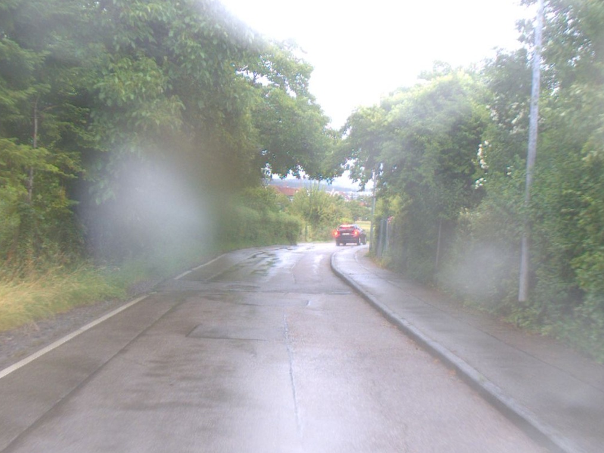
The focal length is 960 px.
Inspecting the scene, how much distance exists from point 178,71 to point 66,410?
14695 millimetres

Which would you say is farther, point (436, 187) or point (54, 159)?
point (436, 187)

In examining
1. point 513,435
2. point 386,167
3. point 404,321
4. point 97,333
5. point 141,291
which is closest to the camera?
point 513,435

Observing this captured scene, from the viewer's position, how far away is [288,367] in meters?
10.6

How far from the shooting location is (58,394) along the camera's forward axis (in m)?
8.46

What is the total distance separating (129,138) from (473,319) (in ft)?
24.8

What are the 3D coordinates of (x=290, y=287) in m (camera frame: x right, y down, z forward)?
(-0.28, 1.47, 24.15)

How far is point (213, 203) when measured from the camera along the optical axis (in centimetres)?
3938

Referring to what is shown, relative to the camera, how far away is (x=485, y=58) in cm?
1387

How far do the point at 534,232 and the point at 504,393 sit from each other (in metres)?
5.55

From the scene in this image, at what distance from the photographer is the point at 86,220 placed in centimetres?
2025

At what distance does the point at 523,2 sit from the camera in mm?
16026

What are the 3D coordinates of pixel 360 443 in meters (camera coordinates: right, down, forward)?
(0.42, 1.47, 6.83)

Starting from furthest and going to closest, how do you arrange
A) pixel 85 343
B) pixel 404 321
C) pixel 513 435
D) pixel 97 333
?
1. pixel 404 321
2. pixel 97 333
3. pixel 85 343
4. pixel 513 435

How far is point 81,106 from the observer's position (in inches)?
768

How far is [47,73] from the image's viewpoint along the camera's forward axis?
57.8 ft

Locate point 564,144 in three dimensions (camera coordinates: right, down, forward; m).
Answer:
(3.24, -0.96, 11.86)

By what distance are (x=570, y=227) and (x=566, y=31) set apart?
3.47m

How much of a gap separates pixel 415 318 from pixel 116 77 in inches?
306

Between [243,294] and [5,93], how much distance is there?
7323 mm

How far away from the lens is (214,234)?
44.0m

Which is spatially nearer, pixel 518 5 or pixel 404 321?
pixel 404 321

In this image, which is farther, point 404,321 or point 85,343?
point 404,321
